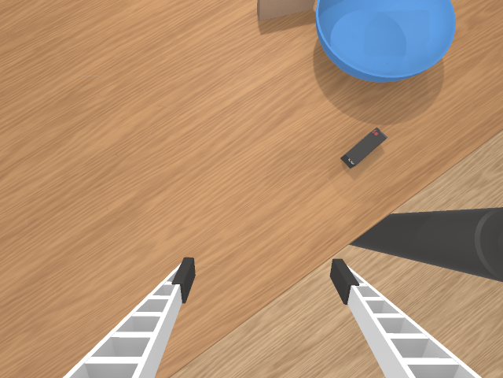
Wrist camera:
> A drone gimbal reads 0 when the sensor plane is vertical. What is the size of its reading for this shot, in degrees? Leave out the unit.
81
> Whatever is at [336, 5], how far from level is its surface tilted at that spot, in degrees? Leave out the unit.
44
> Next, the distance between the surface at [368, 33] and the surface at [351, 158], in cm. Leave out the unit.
19.8
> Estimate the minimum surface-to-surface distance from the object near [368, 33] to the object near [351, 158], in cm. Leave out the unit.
5.5
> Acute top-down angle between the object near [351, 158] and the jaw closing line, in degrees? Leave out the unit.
41
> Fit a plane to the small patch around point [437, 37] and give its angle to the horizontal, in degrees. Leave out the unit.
57
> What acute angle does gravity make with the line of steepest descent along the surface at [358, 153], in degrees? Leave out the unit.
90
